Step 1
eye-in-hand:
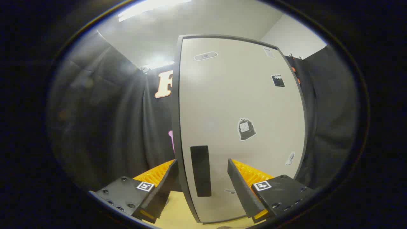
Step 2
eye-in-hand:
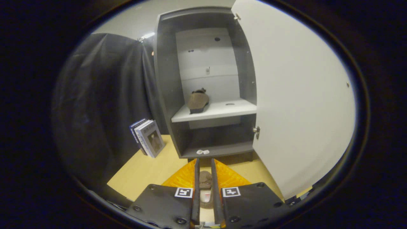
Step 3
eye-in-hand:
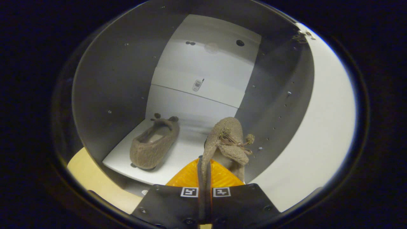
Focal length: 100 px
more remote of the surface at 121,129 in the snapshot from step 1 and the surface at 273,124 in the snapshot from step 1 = the surface at 121,129 in the snapshot from step 1
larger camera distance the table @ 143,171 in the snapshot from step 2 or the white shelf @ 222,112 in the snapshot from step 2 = the table
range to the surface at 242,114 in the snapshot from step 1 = 6.9 inches
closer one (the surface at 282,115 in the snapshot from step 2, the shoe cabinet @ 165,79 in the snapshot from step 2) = the surface at 282,115 in the snapshot from step 2
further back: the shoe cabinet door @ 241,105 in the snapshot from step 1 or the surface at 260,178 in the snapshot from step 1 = the shoe cabinet door @ 241,105 in the snapshot from step 1
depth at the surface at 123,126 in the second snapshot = 26.6 inches
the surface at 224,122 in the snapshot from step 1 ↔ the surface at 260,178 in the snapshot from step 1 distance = 4.6 inches
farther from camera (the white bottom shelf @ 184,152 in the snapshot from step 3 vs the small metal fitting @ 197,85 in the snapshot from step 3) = the small metal fitting
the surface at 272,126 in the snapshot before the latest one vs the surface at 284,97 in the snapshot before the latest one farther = the surface at 272,126 in the snapshot before the latest one
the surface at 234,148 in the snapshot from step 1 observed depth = 6.6 inches
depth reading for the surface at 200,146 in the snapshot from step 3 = 12.3 inches
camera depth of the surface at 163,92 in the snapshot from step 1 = 32.0 inches
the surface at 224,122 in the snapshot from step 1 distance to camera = 6.9 inches
